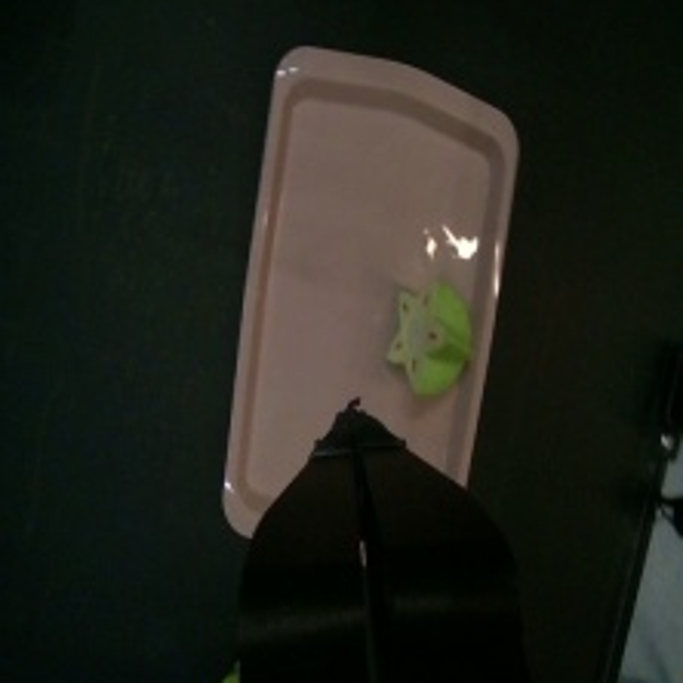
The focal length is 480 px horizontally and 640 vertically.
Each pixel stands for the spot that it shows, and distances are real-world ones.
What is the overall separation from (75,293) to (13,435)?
7.0cm

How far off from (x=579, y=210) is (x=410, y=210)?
0.112 m

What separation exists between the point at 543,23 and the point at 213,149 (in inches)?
7.89

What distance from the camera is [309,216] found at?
26.8 centimetres

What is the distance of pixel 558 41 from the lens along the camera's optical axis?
0.954 feet

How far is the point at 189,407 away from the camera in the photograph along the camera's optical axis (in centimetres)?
27.4

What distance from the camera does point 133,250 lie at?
0.260m

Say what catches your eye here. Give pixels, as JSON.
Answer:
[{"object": "starfruit", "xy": [429, 330]}, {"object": "tray", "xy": [364, 213]}]

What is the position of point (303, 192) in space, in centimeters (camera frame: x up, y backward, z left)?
(6.1, -26.6, 2.1)

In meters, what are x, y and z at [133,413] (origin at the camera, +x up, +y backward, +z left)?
(-0.030, -0.267, 0.116)

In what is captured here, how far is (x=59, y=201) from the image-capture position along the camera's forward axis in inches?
10.00

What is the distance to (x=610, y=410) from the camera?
0.319 meters

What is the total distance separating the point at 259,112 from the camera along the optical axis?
26.6 cm

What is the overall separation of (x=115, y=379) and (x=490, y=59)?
254 millimetres

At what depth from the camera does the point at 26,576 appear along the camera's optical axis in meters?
0.271
